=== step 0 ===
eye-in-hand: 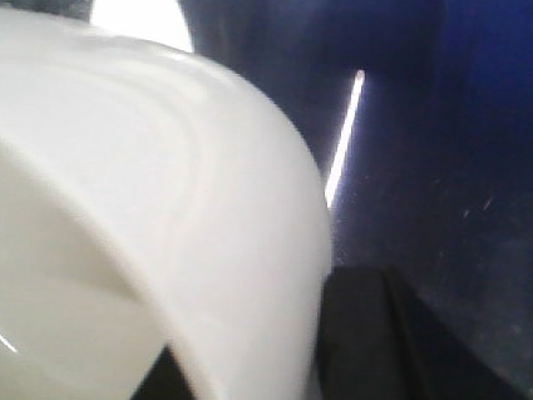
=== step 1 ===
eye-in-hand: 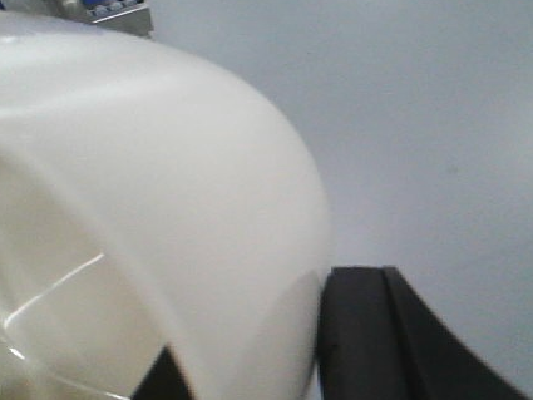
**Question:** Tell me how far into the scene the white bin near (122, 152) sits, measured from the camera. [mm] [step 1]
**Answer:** 103 mm.

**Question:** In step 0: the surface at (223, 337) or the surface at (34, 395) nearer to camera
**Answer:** The surface at (223, 337).

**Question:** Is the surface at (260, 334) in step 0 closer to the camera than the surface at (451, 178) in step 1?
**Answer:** Yes.

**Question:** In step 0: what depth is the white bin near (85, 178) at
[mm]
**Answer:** 85 mm.

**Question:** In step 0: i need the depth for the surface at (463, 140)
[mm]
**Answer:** 374 mm.

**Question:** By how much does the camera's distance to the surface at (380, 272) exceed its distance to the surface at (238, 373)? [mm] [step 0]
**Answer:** 30 mm.

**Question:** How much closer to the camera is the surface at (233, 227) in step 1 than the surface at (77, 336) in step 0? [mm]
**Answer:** 59 mm.

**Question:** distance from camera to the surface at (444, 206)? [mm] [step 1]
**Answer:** 1287 mm.

